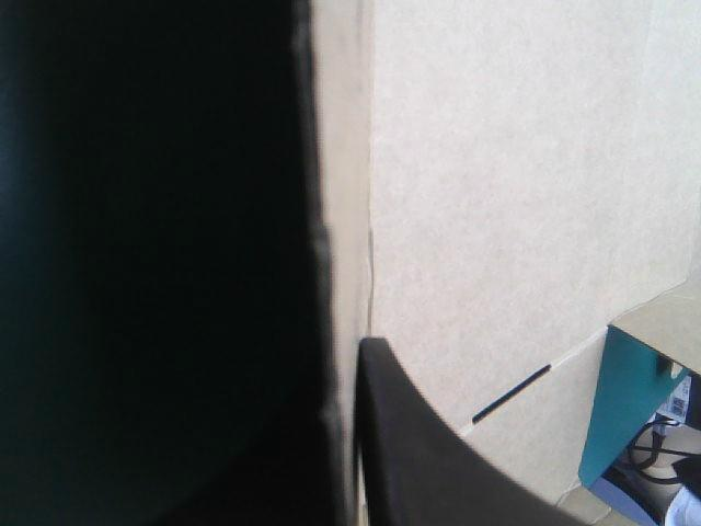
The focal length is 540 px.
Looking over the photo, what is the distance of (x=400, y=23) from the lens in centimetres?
14.5

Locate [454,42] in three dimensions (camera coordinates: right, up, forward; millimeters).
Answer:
(32, 57, 161)

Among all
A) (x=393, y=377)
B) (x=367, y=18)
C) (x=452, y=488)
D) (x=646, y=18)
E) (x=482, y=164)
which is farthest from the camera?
(x=646, y=18)

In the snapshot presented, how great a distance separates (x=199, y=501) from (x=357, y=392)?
0.153ft

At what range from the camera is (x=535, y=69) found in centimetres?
19.3

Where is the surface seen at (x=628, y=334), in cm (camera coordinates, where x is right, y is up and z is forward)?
(15.1, -5.3, 29.2)

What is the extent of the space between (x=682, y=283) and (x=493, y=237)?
240mm

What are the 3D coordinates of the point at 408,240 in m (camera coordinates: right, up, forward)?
(0.019, -0.001, 0.168)

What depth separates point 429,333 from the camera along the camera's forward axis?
18.7 centimetres

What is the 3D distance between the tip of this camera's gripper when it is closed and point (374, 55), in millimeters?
82

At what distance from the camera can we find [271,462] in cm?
7.2

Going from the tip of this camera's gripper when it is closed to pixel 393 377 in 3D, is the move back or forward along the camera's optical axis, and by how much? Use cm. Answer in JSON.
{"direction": "back", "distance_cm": 2.4}

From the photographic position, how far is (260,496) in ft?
0.208

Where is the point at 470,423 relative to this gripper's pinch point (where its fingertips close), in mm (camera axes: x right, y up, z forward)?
(48, -44, 99)

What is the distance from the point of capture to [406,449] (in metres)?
0.074

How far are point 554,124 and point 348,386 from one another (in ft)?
0.494

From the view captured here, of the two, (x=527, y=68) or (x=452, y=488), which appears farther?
(x=527, y=68)

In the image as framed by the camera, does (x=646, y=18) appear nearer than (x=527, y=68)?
No

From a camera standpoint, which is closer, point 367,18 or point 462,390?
point 367,18

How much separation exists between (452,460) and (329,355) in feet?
0.128

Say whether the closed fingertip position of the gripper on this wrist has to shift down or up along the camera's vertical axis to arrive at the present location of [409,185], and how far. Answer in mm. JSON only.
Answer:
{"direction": "up", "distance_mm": 47}

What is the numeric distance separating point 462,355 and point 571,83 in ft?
0.371

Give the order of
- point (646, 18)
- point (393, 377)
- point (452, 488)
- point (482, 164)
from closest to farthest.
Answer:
point (452, 488) → point (393, 377) → point (482, 164) → point (646, 18)

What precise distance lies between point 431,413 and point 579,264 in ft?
0.641

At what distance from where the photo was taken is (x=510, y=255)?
212 millimetres

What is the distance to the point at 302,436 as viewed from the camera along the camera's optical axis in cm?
7.9

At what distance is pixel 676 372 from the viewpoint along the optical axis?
0.286 metres
